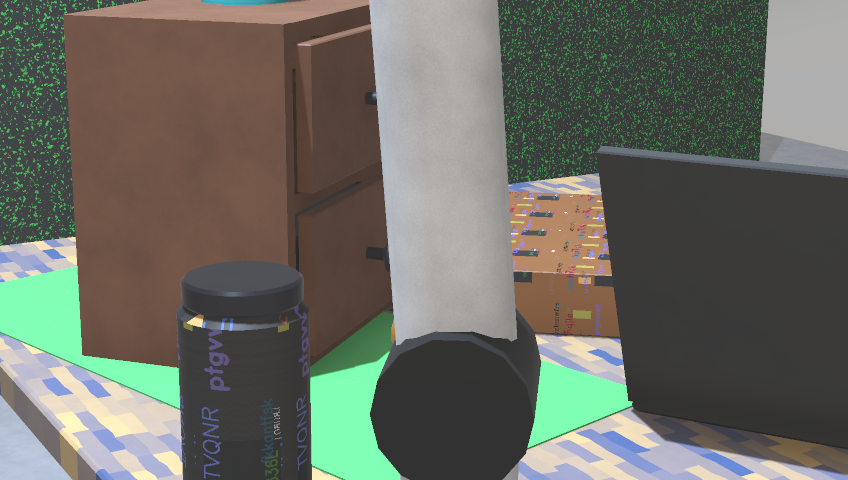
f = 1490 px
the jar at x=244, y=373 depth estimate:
80.6 cm
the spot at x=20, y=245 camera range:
145.7 cm
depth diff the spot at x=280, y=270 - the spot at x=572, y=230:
-46.5 cm
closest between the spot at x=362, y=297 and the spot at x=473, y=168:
the spot at x=473, y=168
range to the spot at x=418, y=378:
70.6 cm
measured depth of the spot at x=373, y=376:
108.7 cm
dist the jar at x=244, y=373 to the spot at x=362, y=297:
36.2 cm
